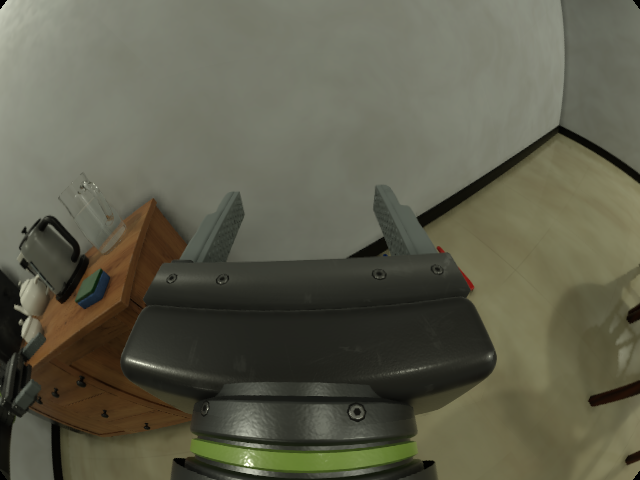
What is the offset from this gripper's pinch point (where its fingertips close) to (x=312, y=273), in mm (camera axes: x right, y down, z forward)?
(6, 38, -87)

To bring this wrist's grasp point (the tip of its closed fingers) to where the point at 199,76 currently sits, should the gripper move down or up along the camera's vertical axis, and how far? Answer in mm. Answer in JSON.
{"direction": "up", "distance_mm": 418}

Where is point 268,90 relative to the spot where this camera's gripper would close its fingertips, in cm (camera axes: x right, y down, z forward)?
(-14.2, -40.8, 42.7)

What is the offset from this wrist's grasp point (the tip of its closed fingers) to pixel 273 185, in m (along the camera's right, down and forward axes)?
(-0.149, -0.157, 0.621)

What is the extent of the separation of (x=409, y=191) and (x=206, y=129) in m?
0.906

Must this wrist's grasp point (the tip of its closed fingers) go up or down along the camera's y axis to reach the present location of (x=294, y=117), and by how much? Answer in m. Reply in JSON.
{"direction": "up", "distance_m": 0.354}

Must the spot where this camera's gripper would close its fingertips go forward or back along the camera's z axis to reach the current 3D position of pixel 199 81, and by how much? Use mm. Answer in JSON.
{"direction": "forward", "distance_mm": 329}

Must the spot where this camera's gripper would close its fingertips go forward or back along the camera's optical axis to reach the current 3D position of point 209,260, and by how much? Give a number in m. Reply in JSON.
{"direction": "back", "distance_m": 0.055}

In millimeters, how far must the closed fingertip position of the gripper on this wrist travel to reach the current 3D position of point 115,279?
465

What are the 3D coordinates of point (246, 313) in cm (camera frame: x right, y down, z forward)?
(-2.0, 2.0, 6.2)

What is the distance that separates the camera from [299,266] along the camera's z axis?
7.7 centimetres

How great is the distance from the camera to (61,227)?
0.360 m

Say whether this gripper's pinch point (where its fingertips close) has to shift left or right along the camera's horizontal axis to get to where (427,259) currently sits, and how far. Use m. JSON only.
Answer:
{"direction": "right", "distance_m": 0.046}

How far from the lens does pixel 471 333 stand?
0.170 feet

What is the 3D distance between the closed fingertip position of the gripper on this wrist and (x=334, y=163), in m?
0.713

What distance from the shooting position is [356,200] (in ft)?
3.184

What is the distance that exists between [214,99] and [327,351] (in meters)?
0.710

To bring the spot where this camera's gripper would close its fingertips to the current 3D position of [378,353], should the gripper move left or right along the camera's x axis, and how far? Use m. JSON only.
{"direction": "right", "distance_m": 0.022}

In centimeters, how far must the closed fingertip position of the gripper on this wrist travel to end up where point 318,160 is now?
68.1
